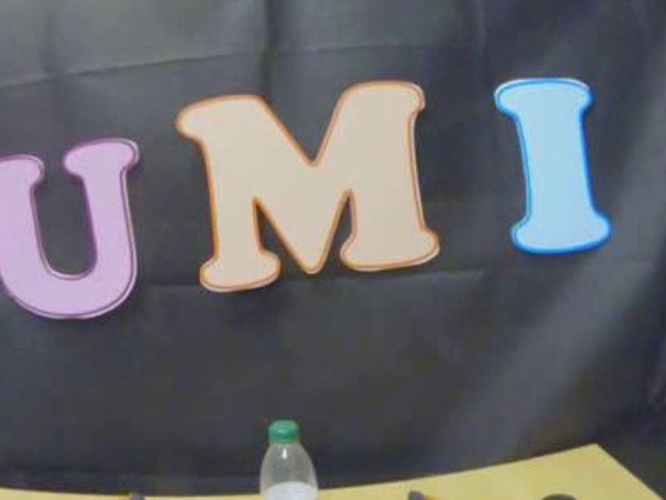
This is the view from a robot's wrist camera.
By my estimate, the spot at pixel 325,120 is 0.769 m from the camera.
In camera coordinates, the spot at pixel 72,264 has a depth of 0.759 m.
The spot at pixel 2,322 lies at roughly 0.756 m from the camera.
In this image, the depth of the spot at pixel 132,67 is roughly 0.749 m.
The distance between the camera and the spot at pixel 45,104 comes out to 0.744 m.
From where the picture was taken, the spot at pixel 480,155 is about 0.778 m away.
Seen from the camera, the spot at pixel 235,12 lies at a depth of 0.753 m.
